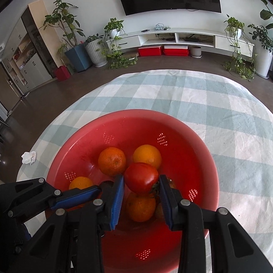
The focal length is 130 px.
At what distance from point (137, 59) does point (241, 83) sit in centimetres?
145.0

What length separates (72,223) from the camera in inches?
2.39

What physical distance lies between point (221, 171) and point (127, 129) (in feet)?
0.472

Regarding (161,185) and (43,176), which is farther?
(43,176)

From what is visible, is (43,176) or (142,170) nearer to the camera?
(142,170)

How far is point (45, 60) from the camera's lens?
2.109 m

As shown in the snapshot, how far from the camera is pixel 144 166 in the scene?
11.8cm

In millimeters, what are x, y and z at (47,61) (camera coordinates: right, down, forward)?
(-2108, -1818, 2132)

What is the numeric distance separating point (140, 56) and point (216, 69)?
116.8 cm

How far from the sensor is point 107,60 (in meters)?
1.911

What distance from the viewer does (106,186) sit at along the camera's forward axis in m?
0.143

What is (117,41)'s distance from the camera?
1484 millimetres

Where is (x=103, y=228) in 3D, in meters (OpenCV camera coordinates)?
(-0.022, 0.058, 0.065)

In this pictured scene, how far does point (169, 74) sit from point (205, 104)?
15.0cm

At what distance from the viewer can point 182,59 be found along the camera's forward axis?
4.707 feet

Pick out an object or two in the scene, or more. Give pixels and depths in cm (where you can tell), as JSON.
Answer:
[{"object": "larger red tomato", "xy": [141, 177], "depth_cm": 11.0}, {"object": "red colander bowl", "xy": [207, 159], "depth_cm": 10.6}, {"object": "crumpled white tissue", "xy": [28, 157]}, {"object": "orange", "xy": [140, 206], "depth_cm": 11.6}]

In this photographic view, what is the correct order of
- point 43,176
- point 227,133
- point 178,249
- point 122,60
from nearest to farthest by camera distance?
point 178,249 → point 227,133 → point 43,176 → point 122,60

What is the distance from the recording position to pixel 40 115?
1.612 meters
